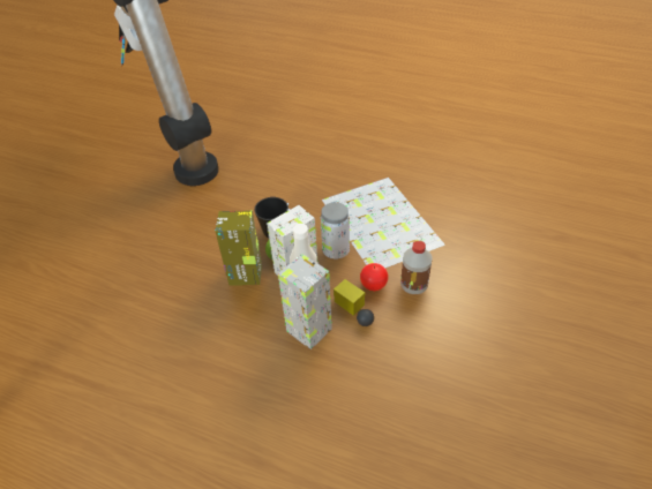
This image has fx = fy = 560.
Query: Tell me the distance between the camera and the jar at 335,230. [meters] Use a full sentence.
Result: The camera sees the jar at 335,230 at a depth of 1.34 meters.
Query: What margin of depth does the cup at 269,211 have over the spot at pixel 312,269, in meters? Use a full sentence.
Result: The cup at 269,211 is more remote from the camera than the spot at pixel 312,269 by 0.36 meters.
Query: what depth is the block at 349,296 at
[meters] Use a full sentence.
Result: Seen from the camera, the block at 349,296 lies at a depth of 1.27 meters.
Query: What's farther from the viewpoint: the spot at pixel 226,276 or the spot at pixel 115,106? Use a full sentence.
Result: Of the two, the spot at pixel 226,276 and the spot at pixel 115,106, the farther is the spot at pixel 115,106.
Query: Kindly provide the distance between the cup at 269,211 and the block at 349,296. [meters] Reply in plain English.
Result: Straight-line distance, the cup at 269,211 to the block at 349,296: 0.36 meters.
Query: Depth comparison between the spot at pixel 569,353 and the spot at pixel 217,196: which is farther? Use a full sentence.
Result: Looking at the spot at pixel 569,353 and the spot at pixel 217,196, the one further back is the spot at pixel 217,196.
